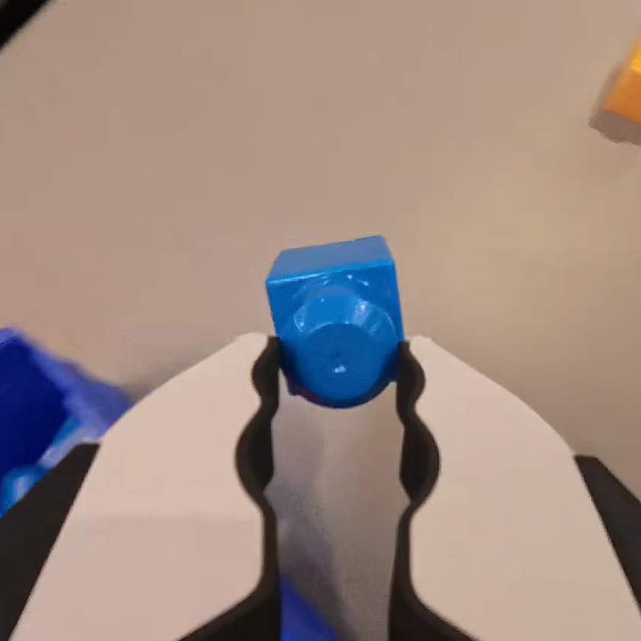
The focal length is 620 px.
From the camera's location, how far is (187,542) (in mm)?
75

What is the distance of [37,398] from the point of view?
27.8 centimetres

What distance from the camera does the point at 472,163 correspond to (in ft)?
1.092

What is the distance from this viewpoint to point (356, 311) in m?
0.133

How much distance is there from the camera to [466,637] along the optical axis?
63 mm

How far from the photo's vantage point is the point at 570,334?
313 millimetres

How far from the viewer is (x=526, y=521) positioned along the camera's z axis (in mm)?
78

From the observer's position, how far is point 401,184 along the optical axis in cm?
33.4

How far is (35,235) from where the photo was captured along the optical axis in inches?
13.66
